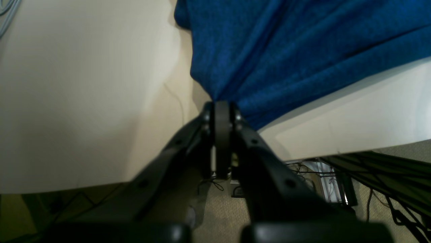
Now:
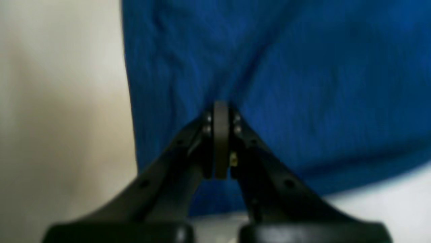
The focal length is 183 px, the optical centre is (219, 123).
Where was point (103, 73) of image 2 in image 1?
out of view
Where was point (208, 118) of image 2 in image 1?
on the gripper
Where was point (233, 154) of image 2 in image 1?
on the gripper
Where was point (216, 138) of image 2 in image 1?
on the gripper
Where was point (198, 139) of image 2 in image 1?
on the gripper
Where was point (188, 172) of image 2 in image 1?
on the gripper
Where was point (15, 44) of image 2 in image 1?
out of view
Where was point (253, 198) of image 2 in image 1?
on the gripper
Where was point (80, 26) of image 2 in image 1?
out of view
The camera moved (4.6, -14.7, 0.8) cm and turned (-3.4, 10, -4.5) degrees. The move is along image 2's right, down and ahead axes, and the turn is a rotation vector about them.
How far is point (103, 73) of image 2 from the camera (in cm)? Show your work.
Match in image 1: out of view, so can't triangulate
Depth by eye ~ 16.3 cm
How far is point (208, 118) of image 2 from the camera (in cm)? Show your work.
Match in image 1: it moves with the camera, so can't triangulate
Depth by eye ~ 10.3 cm
